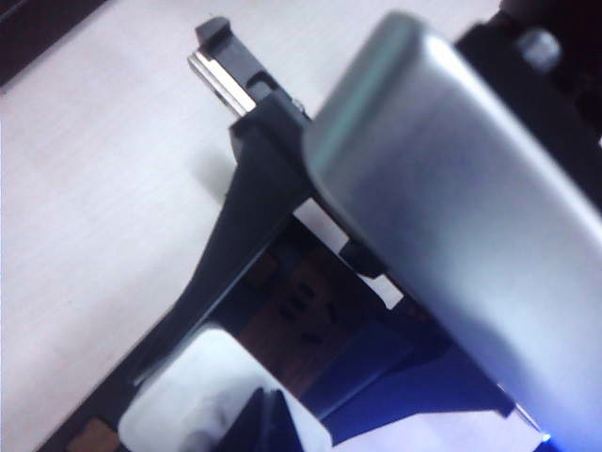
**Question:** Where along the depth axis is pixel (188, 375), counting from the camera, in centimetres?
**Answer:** Looks like 9.4 centimetres.

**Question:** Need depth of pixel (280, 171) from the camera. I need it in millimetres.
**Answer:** Close to 103 millimetres.

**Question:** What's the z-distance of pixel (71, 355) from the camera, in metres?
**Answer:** The camera is 0.170 metres from pixel (71, 355).

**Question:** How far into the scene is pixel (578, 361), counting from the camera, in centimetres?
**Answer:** It's 7.1 centimetres away.

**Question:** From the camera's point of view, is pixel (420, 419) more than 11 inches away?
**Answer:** no

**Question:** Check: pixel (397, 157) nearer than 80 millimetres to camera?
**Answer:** yes

